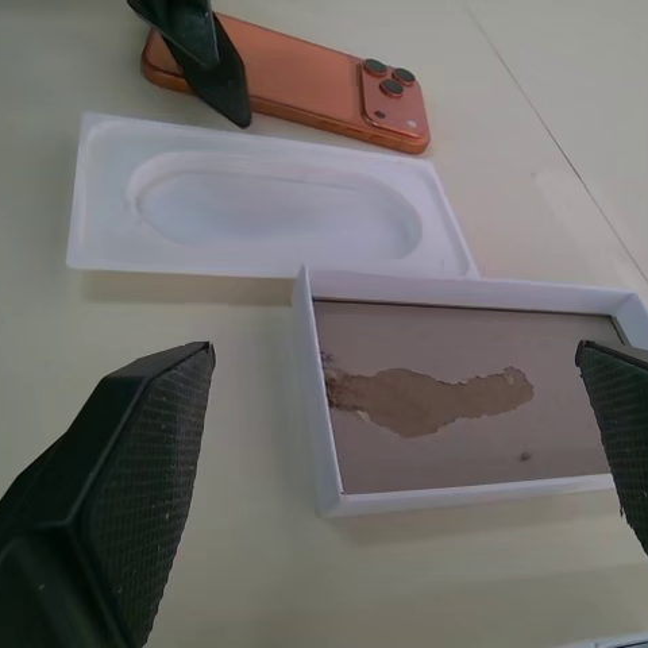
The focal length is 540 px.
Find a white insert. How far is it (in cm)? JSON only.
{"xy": [170, 199], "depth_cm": 24.0}
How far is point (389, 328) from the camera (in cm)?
24.1
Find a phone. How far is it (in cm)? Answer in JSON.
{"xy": [308, 84], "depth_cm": 30.3}
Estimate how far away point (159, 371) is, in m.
0.08
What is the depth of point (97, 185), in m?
0.22
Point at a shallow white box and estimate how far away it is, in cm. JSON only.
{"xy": [317, 284], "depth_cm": 22.9}
